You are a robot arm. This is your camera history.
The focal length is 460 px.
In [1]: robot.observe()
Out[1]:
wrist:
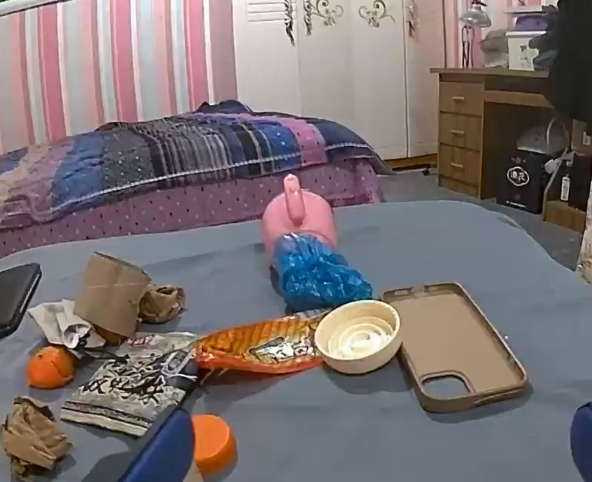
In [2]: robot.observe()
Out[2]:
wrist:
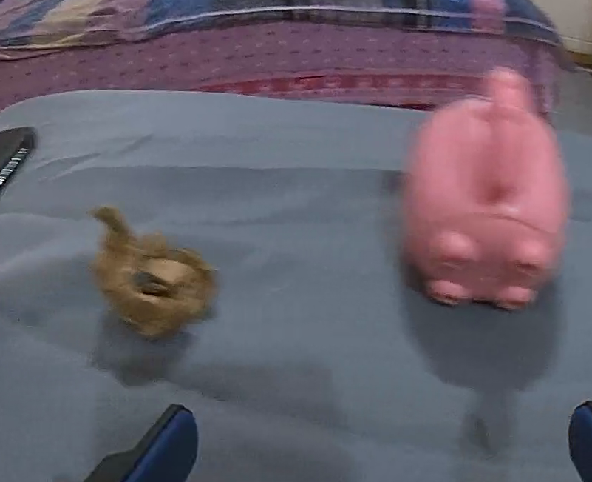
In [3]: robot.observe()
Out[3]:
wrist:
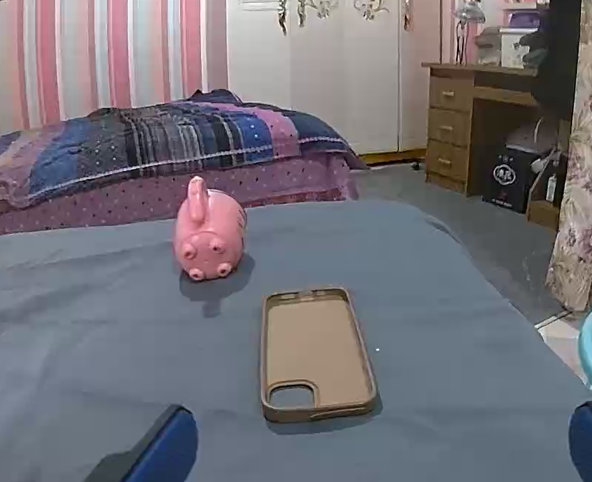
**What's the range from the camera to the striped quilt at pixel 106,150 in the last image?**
About 127.7 centimeters

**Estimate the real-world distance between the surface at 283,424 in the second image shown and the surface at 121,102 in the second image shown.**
About 32.6 centimeters

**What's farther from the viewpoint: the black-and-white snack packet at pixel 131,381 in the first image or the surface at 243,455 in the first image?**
The black-and-white snack packet at pixel 131,381 in the first image

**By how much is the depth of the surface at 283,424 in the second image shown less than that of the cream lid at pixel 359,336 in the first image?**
16.7 centimeters

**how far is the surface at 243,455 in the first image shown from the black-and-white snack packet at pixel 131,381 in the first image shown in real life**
About 10.4 centimeters

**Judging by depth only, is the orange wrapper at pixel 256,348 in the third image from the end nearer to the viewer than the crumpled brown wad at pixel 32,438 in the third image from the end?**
No

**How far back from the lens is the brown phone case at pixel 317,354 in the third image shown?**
About 32.5 centimeters

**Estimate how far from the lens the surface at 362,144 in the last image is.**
About 306.8 centimeters

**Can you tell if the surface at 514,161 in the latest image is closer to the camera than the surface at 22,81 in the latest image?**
Yes

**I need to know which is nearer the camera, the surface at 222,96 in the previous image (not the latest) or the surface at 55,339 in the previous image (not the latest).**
The surface at 55,339 in the previous image (not the latest)

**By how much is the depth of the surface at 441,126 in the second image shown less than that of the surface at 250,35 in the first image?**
236.8 centimeters

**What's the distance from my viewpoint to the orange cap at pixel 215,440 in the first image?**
About 24.2 centimeters

